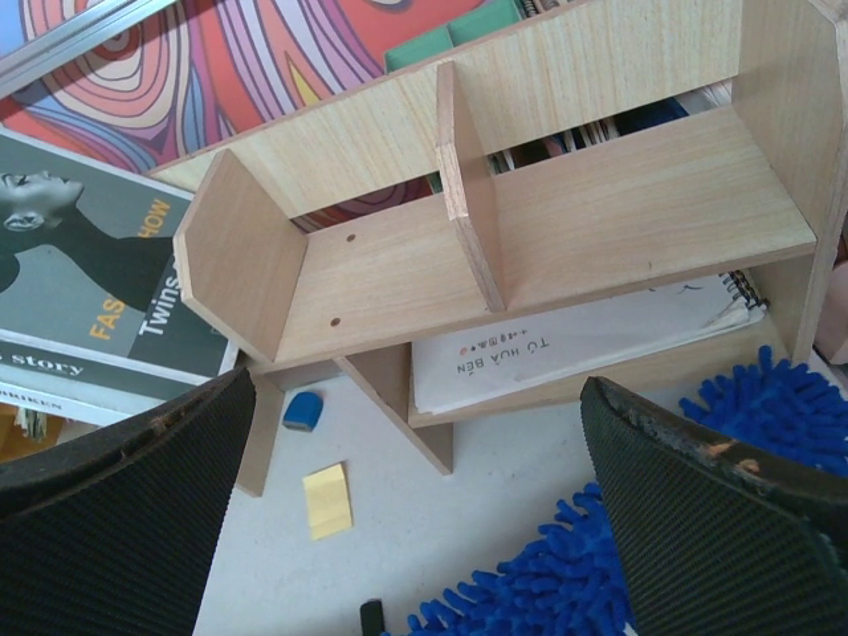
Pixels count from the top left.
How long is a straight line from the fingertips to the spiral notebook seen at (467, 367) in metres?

0.329

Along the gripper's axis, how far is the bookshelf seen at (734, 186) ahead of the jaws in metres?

0.202

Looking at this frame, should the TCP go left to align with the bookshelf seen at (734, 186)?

no

